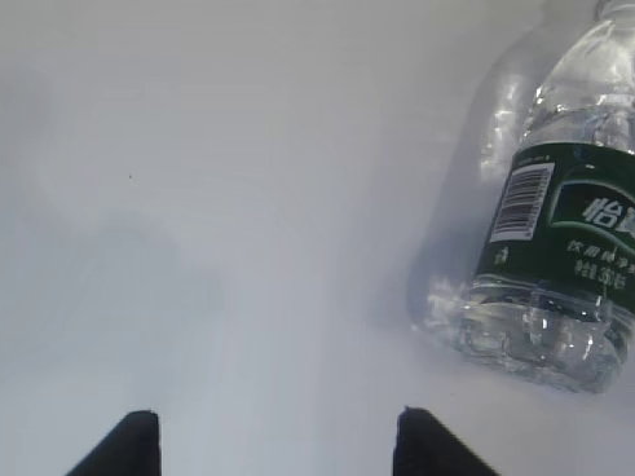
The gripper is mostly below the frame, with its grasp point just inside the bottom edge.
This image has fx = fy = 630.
Forward distance along the gripper's pointing direction, fingertips to the bottle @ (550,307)? Give it in centimetres. Tell me briefly.
Estimated 11cm.
Does the hand's line of travel pass the bottle at a distance of 4cm or less? Yes or no?
no
